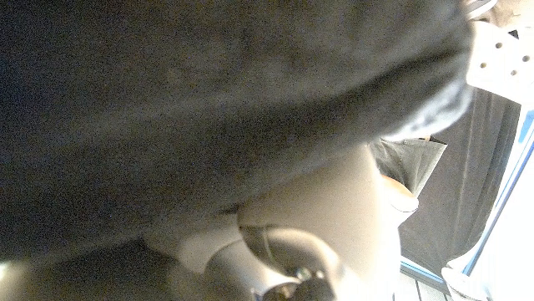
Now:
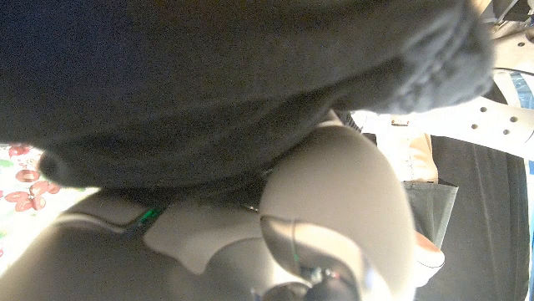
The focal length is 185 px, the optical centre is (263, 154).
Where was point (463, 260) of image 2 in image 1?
[433, 210]
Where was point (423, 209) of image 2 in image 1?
[409, 164]
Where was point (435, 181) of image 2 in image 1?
[427, 138]
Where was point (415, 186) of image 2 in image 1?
[406, 141]
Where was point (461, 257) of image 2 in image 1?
[432, 208]
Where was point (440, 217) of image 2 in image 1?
[423, 172]
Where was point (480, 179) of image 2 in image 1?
[470, 140]
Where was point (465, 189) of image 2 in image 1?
[454, 149]
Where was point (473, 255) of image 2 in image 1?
[443, 207]
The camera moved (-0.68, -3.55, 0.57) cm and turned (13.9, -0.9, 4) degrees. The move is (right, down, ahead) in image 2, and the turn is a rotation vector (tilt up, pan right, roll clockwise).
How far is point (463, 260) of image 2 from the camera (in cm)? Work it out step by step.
In image 1: (433, 210)
Lens distortion: small, but non-square pixels can throw off triangulation
Estimated depth ≈ 130.0 cm
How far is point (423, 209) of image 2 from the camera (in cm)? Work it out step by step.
In image 1: (409, 164)
Lens distortion: small
Without the rotation = (409, 164) rotated by (-13.9, 0.9, -4) degrees = (421, 200)
Disparity in y = 200 - 209 = -9 px, too small to triangulate
Estimated depth ≈ 116.6 cm
